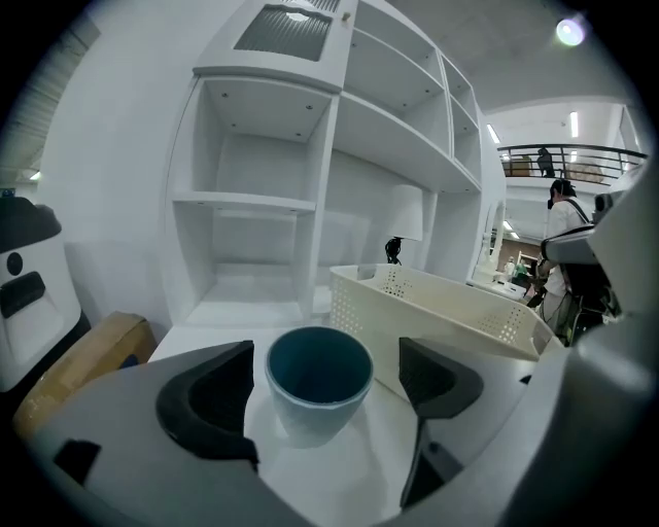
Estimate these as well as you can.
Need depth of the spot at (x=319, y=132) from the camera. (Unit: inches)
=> Roughly 11.3 inches from the viewpoint.
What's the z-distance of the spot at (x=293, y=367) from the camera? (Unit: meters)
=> About 0.138 meters.
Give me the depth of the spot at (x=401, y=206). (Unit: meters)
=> 0.448 meters or so.
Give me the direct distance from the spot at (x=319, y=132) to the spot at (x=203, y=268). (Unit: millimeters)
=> About 437 millimeters apart.
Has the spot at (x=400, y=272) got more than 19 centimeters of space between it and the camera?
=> yes
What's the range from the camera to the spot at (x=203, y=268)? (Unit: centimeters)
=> Estimated at 34.2 centimeters.
